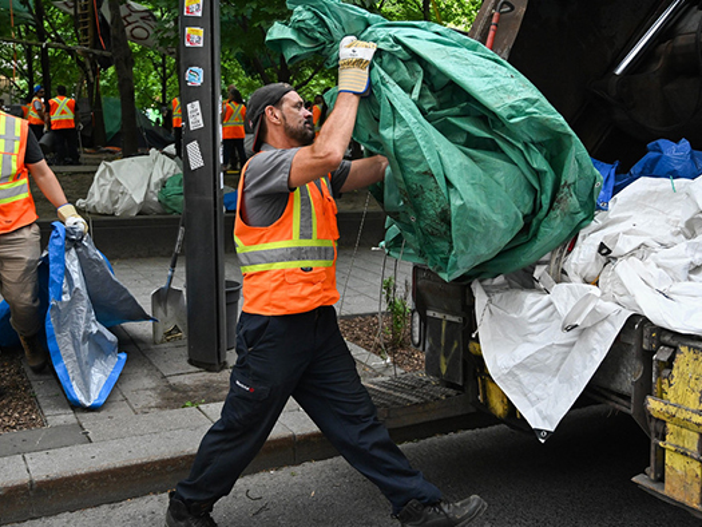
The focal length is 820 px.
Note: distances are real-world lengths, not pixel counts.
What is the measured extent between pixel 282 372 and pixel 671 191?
1679mm

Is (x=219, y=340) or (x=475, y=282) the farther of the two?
(x=219, y=340)

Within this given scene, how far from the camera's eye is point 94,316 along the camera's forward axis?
4.56 metres

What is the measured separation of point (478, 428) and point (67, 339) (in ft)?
7.27

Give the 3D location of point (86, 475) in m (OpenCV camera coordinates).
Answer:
(-1.11, 0.89, 3.46)

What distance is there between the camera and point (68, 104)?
46.4 ft

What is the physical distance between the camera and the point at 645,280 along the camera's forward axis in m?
2.86

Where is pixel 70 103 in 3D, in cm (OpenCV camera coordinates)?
(-483, -275, 1415)

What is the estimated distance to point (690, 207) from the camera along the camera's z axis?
310 centimetres

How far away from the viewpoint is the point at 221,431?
293cm

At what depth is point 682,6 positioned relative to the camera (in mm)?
4178

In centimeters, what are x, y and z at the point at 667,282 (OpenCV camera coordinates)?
(109, 7, 282)

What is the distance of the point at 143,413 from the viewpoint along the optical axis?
166 inches

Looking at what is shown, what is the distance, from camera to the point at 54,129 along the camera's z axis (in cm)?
1421

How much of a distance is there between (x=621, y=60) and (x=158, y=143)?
19724 mm

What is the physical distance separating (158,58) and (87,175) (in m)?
16.8

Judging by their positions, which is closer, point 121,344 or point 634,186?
point 634,186

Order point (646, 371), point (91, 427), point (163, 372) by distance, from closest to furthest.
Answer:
point (646, 371), point (91, 427), point (163, 372)

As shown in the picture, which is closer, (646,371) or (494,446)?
(646,371)

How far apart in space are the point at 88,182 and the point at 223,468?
27.2ft

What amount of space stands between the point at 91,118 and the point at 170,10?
22.5ft

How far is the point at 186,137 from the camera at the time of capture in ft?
16.4

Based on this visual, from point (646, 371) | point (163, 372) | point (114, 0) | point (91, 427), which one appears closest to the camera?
point (646, 371)
